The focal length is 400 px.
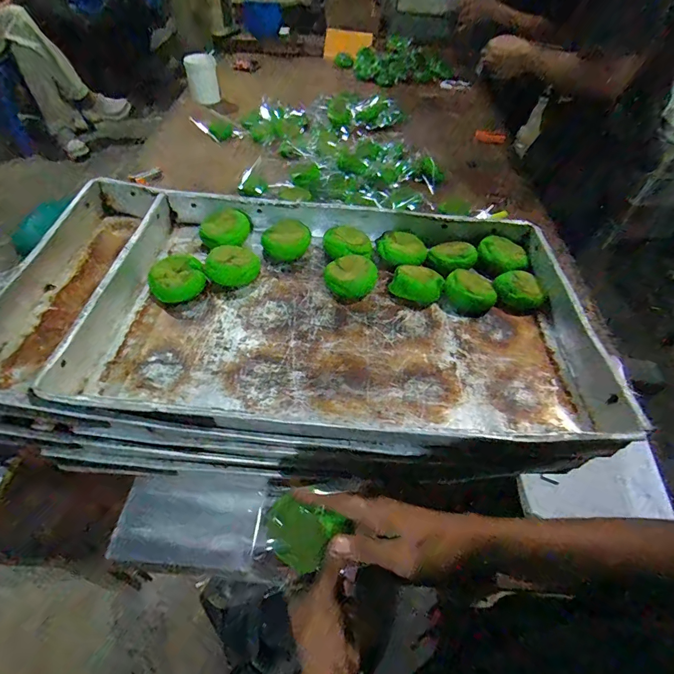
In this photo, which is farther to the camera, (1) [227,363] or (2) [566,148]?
(2) [566,148]

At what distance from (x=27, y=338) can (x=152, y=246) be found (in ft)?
0.692

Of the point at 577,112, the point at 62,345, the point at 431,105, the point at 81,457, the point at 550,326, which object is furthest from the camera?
the point at 431,105

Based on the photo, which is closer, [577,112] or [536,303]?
[536,303]

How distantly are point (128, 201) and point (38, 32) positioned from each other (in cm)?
210.6

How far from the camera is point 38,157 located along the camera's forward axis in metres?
2.215

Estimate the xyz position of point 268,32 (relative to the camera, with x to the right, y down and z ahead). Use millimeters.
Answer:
(-301, -1331, 1742)

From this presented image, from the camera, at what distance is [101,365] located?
0.480m

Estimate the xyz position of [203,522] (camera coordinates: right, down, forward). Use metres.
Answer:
(-0.193, 0.268, 0.576)

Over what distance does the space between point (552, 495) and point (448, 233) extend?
1.399 feet

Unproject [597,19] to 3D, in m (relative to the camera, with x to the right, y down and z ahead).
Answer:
(0.409, -0.499, 0.626)

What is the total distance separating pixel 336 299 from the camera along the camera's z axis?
587 millimetres

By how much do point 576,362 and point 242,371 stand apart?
433mm

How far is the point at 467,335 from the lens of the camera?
1.828ft

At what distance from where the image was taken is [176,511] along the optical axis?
576 mm

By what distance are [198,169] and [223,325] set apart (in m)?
0.882

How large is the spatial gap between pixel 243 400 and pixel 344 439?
128 mm

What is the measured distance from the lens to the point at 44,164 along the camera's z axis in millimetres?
2233

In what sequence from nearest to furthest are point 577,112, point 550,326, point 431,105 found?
point 550,326, point 577,112, point 431,105

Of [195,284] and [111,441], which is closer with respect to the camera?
[111,441]

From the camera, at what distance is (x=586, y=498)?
56.1cm

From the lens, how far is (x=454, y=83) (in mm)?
1611

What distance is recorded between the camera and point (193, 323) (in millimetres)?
540
